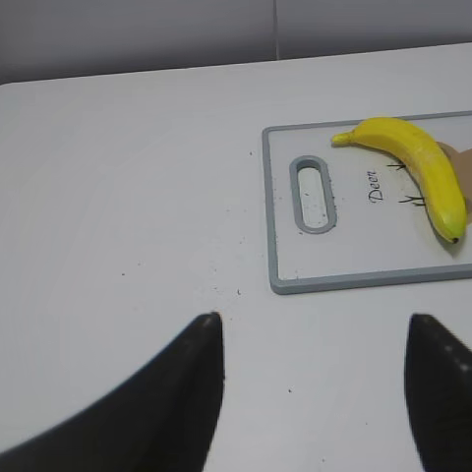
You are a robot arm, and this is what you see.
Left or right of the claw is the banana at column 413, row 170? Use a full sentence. To line up with the banana at column 413, row 170, the gripper must shift right.
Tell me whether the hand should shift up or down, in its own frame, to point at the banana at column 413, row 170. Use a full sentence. For pointing at the banana at column 413, row 170, the required vertical shift in the tool frame is down.
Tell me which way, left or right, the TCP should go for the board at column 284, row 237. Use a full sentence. To line up with the board at column 284, row 237, the gripper must shift left.
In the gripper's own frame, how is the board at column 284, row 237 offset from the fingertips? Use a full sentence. The TCP reaches the board at column 284, row 237 after a tool-frame translation of 2.2 cm to the left, 10.0 cm down and 31.1 cm forward.
